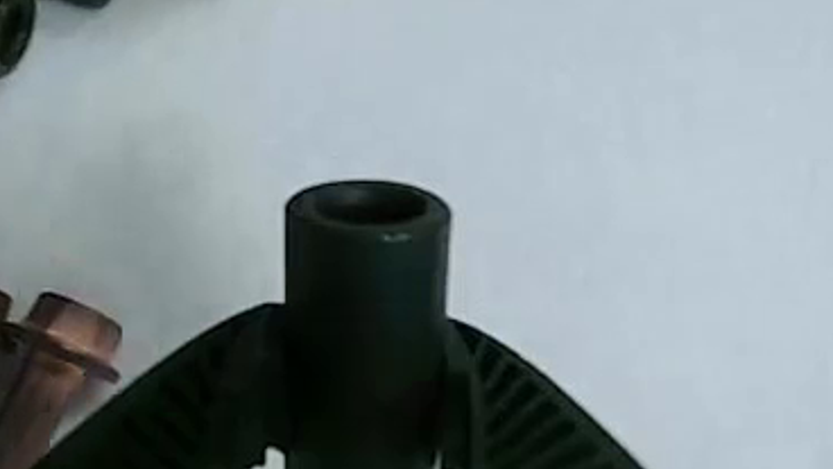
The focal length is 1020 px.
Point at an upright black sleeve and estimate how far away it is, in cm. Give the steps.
Pixel: (370, 334)
Edges: (286, 348), (449, 353)
Size in the image = √((449 − 286)² + (353 − 348)²) = 163 px
Physical size ≈ 2.1 cm
Depth = focal length × physical size / size in the image = 1020 × 2.1 / 163 = 13.1 cm
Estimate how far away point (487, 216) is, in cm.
20.0
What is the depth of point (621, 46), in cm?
21.8
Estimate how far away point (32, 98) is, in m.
0.197
